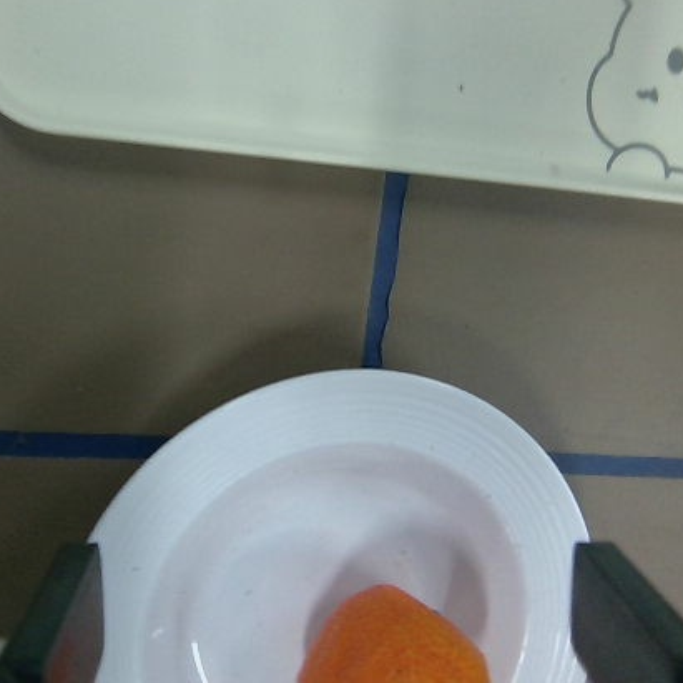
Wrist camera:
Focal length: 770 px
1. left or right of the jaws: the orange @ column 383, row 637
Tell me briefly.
Going by the photo, right.
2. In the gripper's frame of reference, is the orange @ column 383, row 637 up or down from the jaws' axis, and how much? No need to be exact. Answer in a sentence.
The orange @ column 383, row 637 is 102 mm down.
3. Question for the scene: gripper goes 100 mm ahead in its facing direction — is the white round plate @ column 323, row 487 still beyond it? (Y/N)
Y
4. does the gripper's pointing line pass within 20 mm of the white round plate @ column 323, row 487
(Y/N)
N
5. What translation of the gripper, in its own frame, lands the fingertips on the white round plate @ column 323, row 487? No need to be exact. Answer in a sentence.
It's 10 mm right, 44 mm down and 159 mm forward.
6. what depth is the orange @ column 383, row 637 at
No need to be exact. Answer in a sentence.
It's roughly 314 mm from the lens.
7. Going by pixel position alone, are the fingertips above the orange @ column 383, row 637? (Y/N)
Y.
